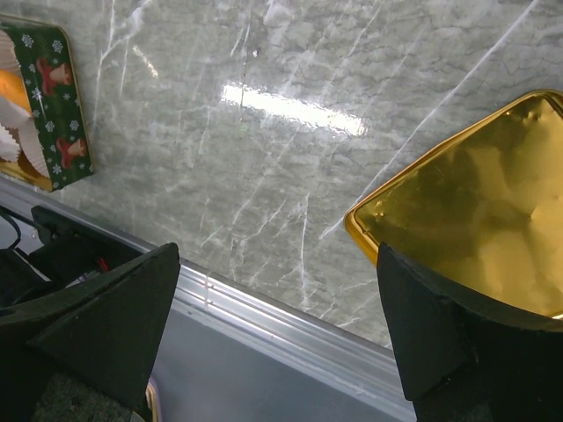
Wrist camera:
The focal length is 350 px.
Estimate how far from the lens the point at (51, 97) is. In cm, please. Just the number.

35.1

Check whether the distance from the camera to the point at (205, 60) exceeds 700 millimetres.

No

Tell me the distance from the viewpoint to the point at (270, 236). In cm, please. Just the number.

36.0

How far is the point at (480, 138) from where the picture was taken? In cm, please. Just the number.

23.9

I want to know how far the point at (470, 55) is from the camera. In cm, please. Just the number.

22.3

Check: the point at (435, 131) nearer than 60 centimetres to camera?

Yes

